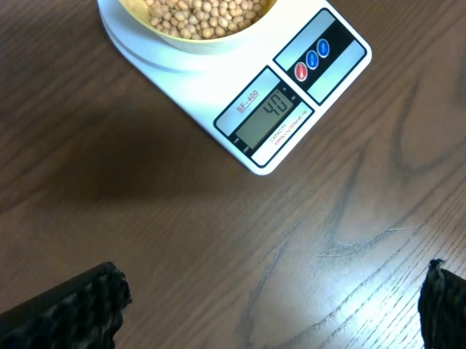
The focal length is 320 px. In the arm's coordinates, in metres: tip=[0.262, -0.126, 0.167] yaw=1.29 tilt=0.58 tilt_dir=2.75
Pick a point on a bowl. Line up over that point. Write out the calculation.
Bowl: pixel (212, 47)
Where the gripper would land: (260, 239)
Gap right in the picture ≈ -0.037 m
Gap up in the picture ≈ 0.138 m
Picture right, in the arm's axes = (cos(yaw), sin(yaw)) = (cos(1.29), sin(1.29)) = (0.277, 0.961)
Picture up, in the arm's axes = (-sin(yaw), cos(yaw)) = (-0.961, 0.277)
Move = gap right · picture right + gap up · picture up = -0.037 · (0.277, 0.961) + 0.138 · (-0.961, 0.277) = (-0.143, 0.003) m
New position = tip + move = (0.262, -0.126) + (-0.143, 0.003) = (0.119, -0.123) m
Length of the move = √((-0.143)² + 0.003²) = 0.143 m
Lined up to begin with (within 0.02 m)? 0.143 ≥ 0.02, so no
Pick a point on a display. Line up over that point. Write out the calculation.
Display: pixel (275, 110)
Where the gripper would land: (260, 239)
Gap right in the picture ≈ 0.011 m
Gap up in the picture ≈ 0.107 m
Picture right, in the arm's axes = (cos(yaw), sin(yaw)) = (cos(1.29), sin(1.29)) = (0.277, 0.961)
Picture up, in the arm's axes = (-sin(yaw), cos(yaw)) = (-0.961, 0.277)
Move = gap right · picture right + gap up · picture up = 0.011 · (0.277, 0.961) + 0.107 · (-0.961, 0.277) = (-0.100, 0.040) m
New position = tip + move = (0.262, -0.126) + (-0.100, 0.040) = (0.162, -0.086) m
Length of the move = √((-0.100)² + 0.040²) = 0.108 m
Lined up to begin with (within 0.02 m)? 0.108 ≥ 0.02, so no
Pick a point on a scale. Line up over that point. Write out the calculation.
Scale: pixel (257, 91)
Where the gripper would land: (260, 239)
Gap right in the picture ≈ -0.004 m
Gap up in the picture ≈ 0.122 m
Picture right, in the arm's axes = (cos(yaw), sin(yaw)) = (cos(1.29), sin(1.29)) = (0.277, 0.961)
Picture up, in the arm's axes = (-sin(yaw), cos(yaw)) = (-0.961, 0.277)
Move = gap right · picture right + gap up · picture up = -0.004 · (0.277, 0.961) + 0.122 · (-0.961, 0.277) = (-0.118, 0.030) m
New position = tip + move = (0.262, -0.126) + (-0.118, 0.030) = (0.144, -0.096) m
Length of the move = √((-0.118)² + 0.030²) = 0.122 m
Lined up to begin with (within 0.02 m)? 0.122 ≥ 0.02, so no
